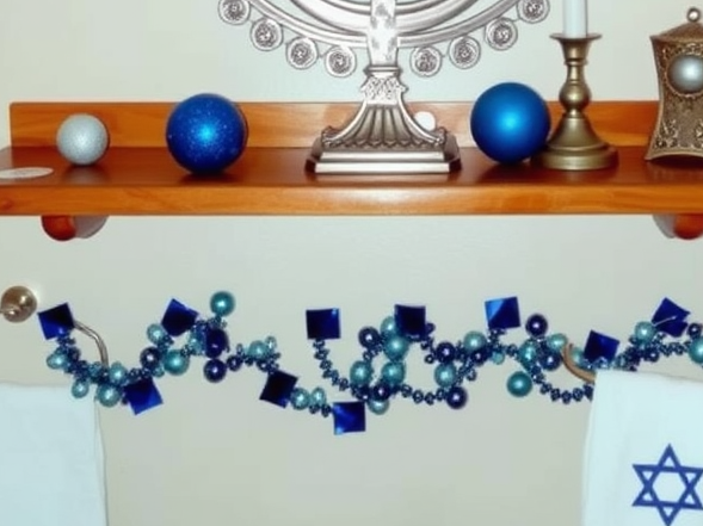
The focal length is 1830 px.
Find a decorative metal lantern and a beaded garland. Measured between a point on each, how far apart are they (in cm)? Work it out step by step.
Decorative metal lantern: at (691, 92), depth ~ 141.2 cm
Beaded garland: at (432, 350), depth ~ 153.1 cm
Gap in the image plane ~ 28.6 cm
Depth gap = 153.1 - 141.2 = 11.9 cm
Distance = sqrt(gap in the image plane**2 + depth gap**2) = sqrt(28.6**2 + 11.9**2) = 31.0 cm
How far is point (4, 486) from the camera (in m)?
1.513
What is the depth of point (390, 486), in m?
1.570
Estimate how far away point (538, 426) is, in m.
1.561
